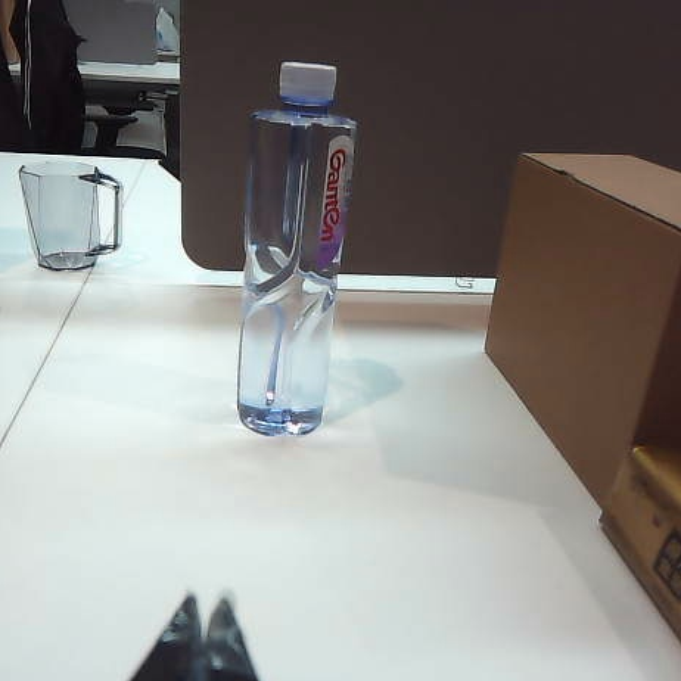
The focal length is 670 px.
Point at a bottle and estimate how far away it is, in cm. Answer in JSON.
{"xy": [292, 251], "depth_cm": 40.5}
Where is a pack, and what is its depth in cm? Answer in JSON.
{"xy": [677, 518], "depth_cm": 32.4}
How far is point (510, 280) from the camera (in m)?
0.55
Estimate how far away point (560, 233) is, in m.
0.46
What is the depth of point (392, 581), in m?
0.34
